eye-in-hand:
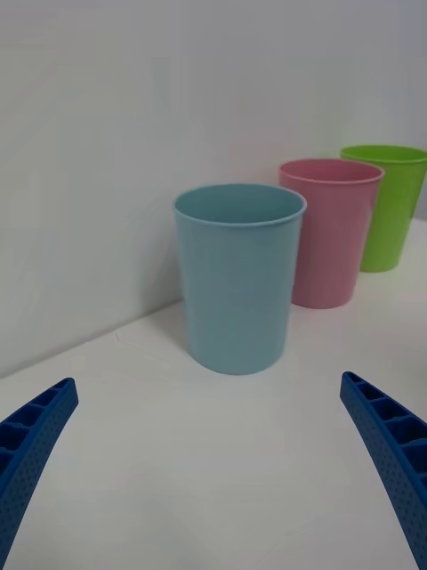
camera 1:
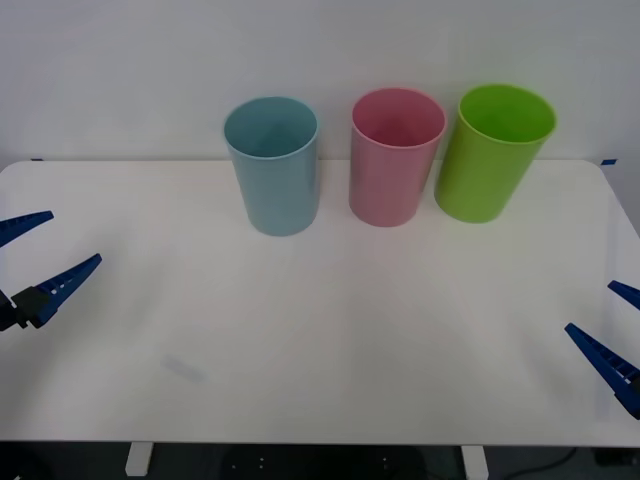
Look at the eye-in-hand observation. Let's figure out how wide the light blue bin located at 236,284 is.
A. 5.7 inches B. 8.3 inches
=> A. 5.7 inches
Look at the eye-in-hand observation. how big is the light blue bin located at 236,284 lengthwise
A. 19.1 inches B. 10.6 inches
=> B. 10.6 inches
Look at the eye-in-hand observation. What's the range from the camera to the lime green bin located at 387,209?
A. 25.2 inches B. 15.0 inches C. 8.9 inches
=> A. 25.2 inches
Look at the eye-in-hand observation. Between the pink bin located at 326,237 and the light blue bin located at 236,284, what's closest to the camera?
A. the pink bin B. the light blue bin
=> B. the light blue bin
